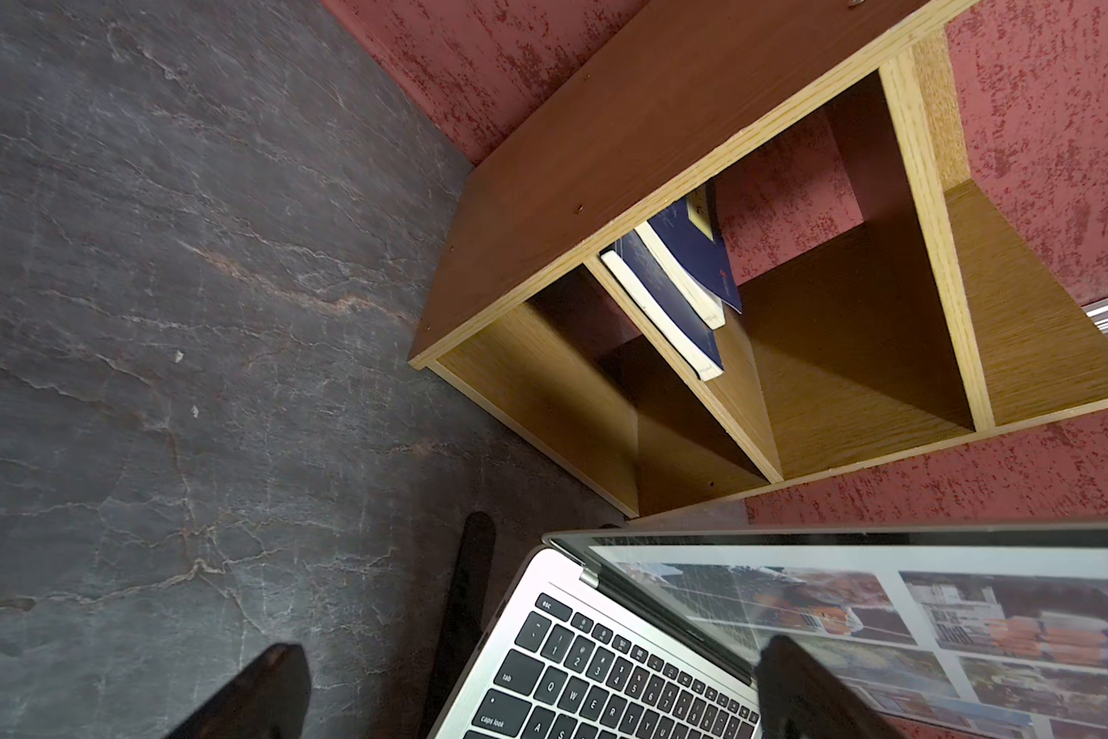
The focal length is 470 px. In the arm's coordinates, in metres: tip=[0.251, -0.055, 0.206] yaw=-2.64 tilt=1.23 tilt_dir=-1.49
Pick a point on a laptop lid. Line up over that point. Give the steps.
Laptop lid: pixel (1025, 635)
Going straight down, the gripper lands at: (190, 690)
Gap right in the image ≈ 0.201 m
Gap up in the image ≈ 0.017 m
Image right, in the arm's axes = (cos(yaw), sin(yaw)) = (cos(-2.64), sin(-2.64)) = (-0.877, -0.481)
Image up, in the arm's axes = (-sin(yaw), cos(yaw)) = (0.481, -0.877)
Move = gap right · image right + gap up · image up = 0.201 · (-0.877, -0.481) + 0.017 · (0.481, -0.877) = (-0.168, -0.112) m
New position = tip + move = (0.251, -0.055) + (-0.168, -0.112) = (0.083, -0.167) m
Distance to move = √((-0.168)² + (-0.112)²) = 0.202 m
Lined up already (within 0.02 m)? 0.202 ≥ 0.02, so no
